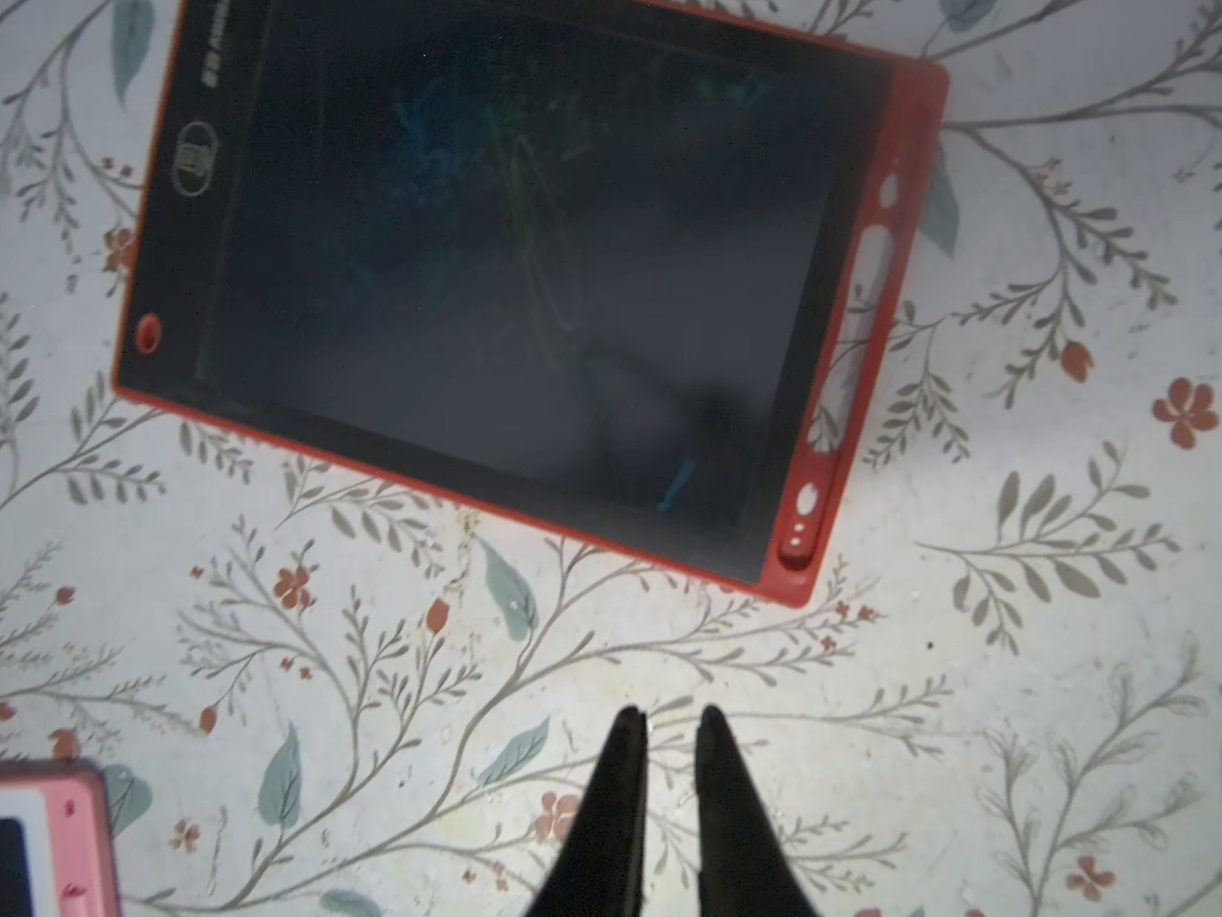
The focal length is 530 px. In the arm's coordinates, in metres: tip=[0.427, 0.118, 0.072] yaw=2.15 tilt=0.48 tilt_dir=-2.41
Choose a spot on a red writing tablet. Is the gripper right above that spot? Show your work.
Red writing tablet: at (506, 274)
Spot straight below the gripper: (695, 623)
Error right in the picture: about -0.055 m
Error up in the picture: about 0.095 m
Picture right, in the arm's axes = (cos(yaw), sin(yaw)) = (cos(2.15), sin(2.15)) = (-0.547, 0.837)
Picture up, in the arm's axes = (-sin(yaw), cos(yaw)) = (-0.837, -0.547)
Move = error right * picture right + error up * picture up = -0.055 * (-0.547, 0.837) + 0.095 * (-0.837, -0.547) = (-0.049, -0.098) m
New position = tip + move = (0.427, 0.118) + (-0.049, -0.098) = (0.378, 0.020) m
Length of the move = sqrt((-0.049)^2 + (-0.098)^2) = 0.110 m
Lined up (within 0.02 m)? 0.110 >= 0.02, so no
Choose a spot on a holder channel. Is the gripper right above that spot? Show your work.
Holder channel: at (862, 299)
Spot straight below the gripper: (695, 623)
Error right in the picture: about 0.046 m
Error up in the picture: about 0.087 m
Picture right, in the arm's axes = (cos(yaw), sin(yaw)) = (cos(2.15), sin(2.15)) = (-0.547, 0.837)
Picture up, in the arm's axes = (-sin(yaw), cos(yaw)) = (-0.837, -0.547)
Move = error right * picture right + error up * picture up = 0.046 * (-0.547, 0.837) + 0.087 * (-0.837, -0.547) = (-0.098, -0.009) m
New position = tip + move = (0.427, 0.118) + (-0.098, -0.009) = (0.329, 0.109) m
Length of the move = sqrt((-0.098)^2 + (-0.009)^2) = 0.098 m
Lined up (within 0.02 m)? 0.098 >= 0.02, so no
